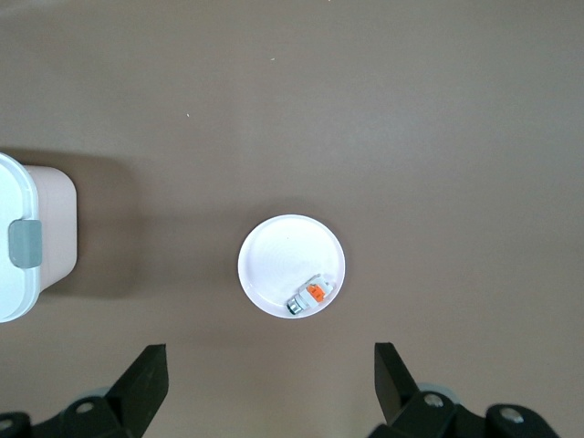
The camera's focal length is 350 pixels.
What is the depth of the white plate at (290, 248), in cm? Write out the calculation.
True size ≈ 18.3 cm
Edges: (238, 266), (344, 266)
Apparent size = 344 - 238 = 106 px
Depth = focal length · true size / apparent size = 350 · 18.3 / 106 = 60.4 cm
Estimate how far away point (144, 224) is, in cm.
61.9
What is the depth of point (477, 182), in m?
0.600
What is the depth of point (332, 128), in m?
0.591
